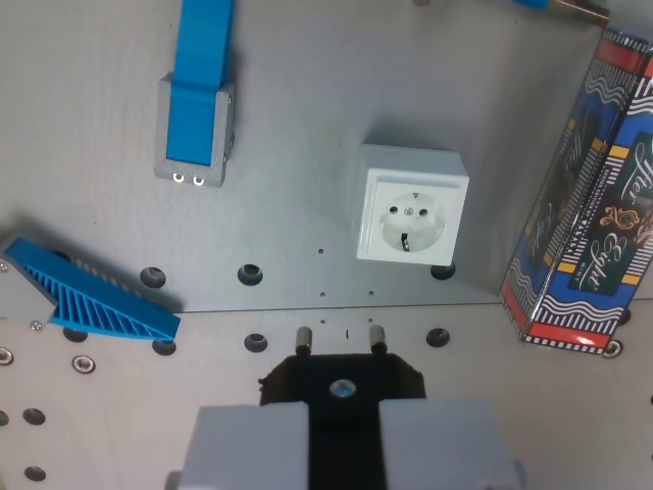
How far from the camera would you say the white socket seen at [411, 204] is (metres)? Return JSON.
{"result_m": 0.387}
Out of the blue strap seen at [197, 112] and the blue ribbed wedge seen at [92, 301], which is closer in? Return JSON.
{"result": "blue strap"}
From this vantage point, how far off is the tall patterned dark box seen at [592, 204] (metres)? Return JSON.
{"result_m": 0.361}
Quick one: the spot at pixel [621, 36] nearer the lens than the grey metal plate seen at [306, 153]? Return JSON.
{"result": true}
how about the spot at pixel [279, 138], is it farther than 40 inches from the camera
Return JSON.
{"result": false}
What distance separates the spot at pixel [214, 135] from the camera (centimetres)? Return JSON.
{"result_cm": 35.8}
